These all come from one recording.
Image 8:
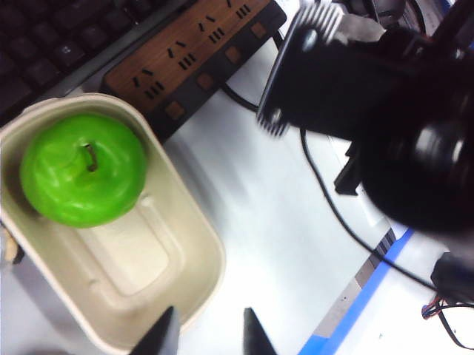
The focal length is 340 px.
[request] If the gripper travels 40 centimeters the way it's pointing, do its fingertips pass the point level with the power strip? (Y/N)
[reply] Y
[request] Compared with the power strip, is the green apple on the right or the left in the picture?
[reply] left
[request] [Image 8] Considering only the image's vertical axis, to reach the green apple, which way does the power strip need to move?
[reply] down
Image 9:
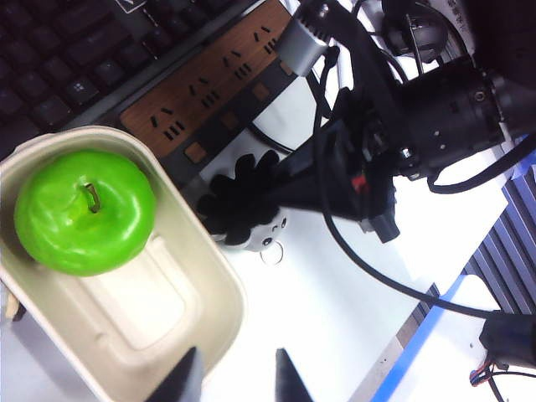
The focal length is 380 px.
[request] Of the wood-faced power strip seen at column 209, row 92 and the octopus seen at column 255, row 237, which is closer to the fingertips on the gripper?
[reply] the octopus
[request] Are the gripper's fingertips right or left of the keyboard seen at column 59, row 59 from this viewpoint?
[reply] right
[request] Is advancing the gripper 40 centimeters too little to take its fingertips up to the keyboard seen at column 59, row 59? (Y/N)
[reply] N
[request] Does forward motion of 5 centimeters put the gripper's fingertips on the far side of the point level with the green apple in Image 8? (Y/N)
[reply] N
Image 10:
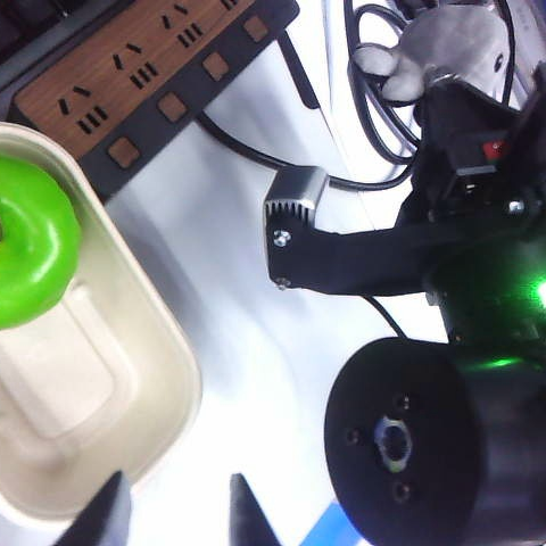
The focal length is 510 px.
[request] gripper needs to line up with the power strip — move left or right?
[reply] left
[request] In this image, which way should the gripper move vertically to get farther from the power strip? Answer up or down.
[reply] down
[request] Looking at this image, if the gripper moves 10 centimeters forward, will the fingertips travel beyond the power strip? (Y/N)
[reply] N
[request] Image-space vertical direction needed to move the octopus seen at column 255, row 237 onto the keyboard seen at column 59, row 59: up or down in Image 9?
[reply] up
